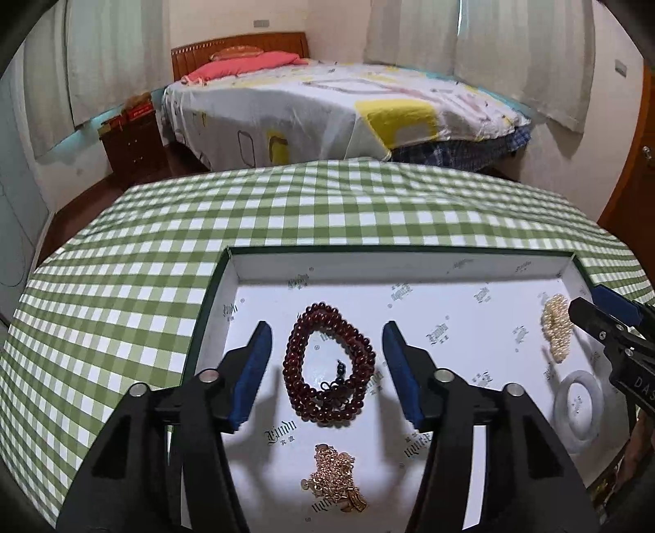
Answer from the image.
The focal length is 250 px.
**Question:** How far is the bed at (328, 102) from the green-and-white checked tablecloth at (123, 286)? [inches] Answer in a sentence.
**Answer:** A string stretched from the bed at (328, 102) to the green-and-white checked tablecloth at (123, 286) would measure 15.5 in.

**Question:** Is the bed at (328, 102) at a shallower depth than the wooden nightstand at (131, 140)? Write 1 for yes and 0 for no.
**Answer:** 1

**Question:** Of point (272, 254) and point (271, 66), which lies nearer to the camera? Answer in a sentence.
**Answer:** Of point (272, 254) and point (271, 66), the lower depth value goes to point (272, 254).

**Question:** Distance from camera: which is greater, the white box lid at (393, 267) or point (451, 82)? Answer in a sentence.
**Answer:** Seen from the camera, of the white box lid at (393, 267) and point (451, 82) the further one is point (451, 82).

